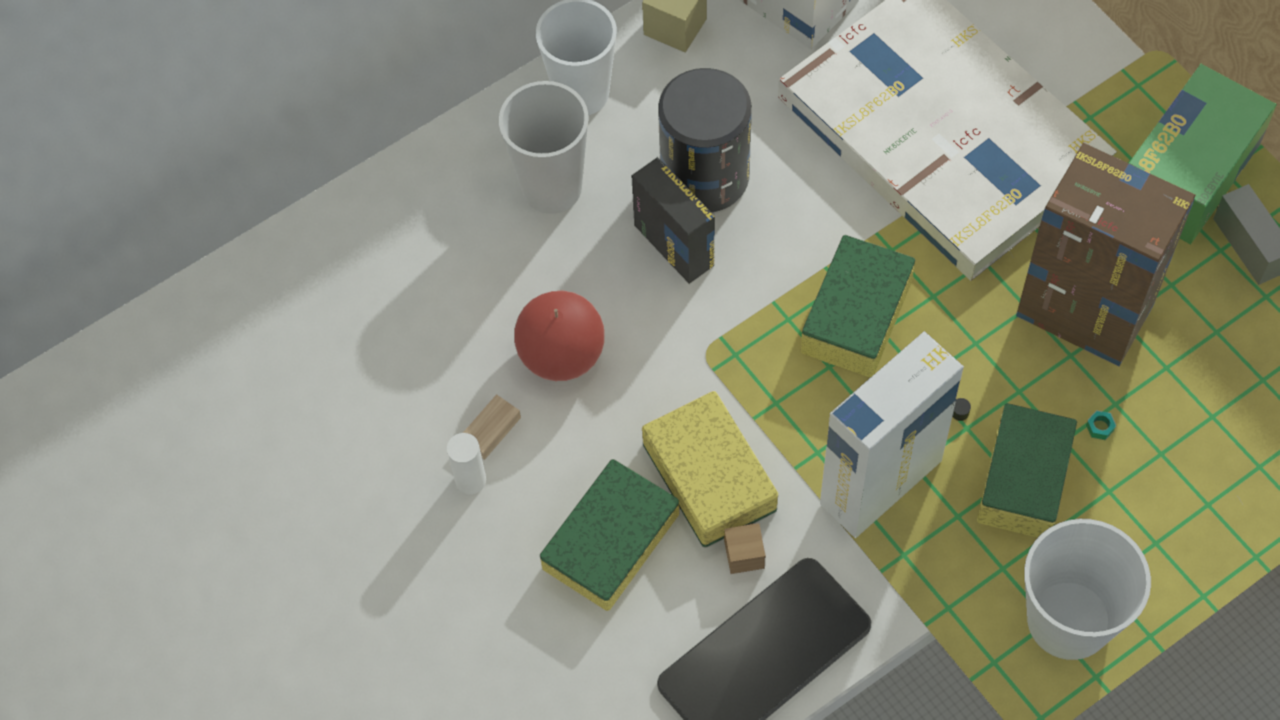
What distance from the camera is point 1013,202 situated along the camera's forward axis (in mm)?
1779

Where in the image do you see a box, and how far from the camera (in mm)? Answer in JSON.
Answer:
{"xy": [1205, 141], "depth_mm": 1759}

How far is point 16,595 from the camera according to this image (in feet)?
5.522

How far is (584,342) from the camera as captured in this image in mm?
1704

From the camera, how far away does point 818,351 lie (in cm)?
173.8

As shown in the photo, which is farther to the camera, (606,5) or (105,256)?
(606,5)

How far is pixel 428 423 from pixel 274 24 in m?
0.342

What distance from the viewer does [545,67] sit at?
71.70 inches

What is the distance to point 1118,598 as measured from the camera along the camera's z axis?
5.322ft

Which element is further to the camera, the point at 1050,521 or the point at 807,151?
the point at 807,151

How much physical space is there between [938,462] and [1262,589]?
1047 millimetres

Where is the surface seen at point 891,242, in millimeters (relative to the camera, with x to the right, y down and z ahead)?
(205, -96, 1798)

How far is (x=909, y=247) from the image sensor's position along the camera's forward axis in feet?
5.890

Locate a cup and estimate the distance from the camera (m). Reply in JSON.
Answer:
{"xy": [543, 131], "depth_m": 1.801}

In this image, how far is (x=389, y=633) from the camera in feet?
5.449

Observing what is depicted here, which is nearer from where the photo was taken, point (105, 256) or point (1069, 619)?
point (1069, 619)

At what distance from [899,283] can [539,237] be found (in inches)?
11.78

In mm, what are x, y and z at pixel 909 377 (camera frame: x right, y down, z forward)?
(191, 12, 1559)

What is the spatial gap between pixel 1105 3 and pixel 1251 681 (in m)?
0.822
